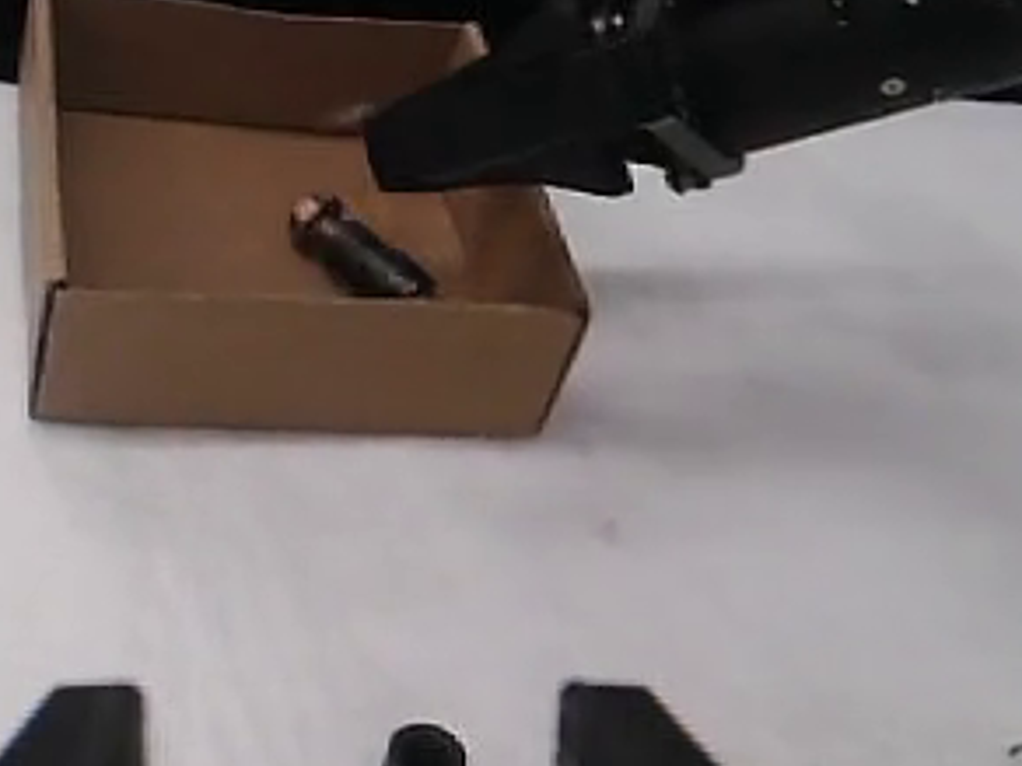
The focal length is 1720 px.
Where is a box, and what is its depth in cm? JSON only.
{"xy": [180, 120], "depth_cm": 58.9}
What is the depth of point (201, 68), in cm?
57.6
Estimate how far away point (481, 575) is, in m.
0.46
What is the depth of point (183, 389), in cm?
47.0
